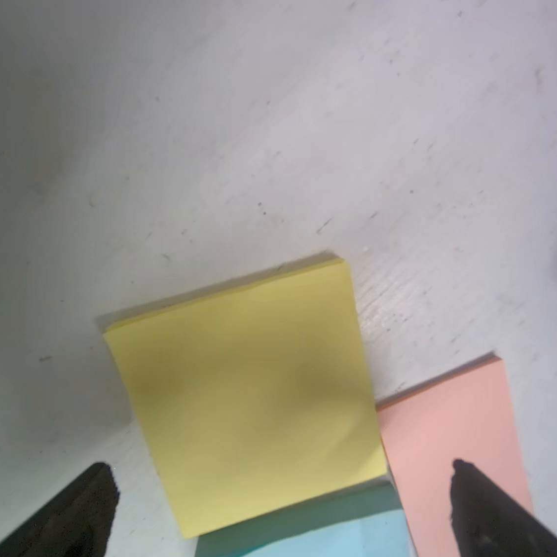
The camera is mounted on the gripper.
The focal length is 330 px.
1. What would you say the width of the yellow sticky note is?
7.9 centimetres.
